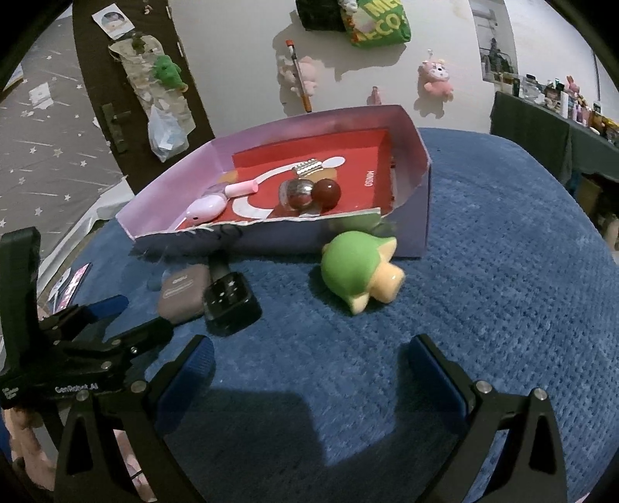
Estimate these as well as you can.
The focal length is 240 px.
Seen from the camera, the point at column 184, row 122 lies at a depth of 101.7 cm.
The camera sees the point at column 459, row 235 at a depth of 15.6 cm.
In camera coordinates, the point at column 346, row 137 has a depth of 29.1 cm.
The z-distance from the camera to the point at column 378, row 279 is 11.9 cm.
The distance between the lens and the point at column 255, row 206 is 25.6 cm.
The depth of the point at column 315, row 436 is 9.3 cm.
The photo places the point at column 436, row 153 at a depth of 26.9 cm.
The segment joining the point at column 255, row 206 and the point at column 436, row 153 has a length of 25.5 cm.
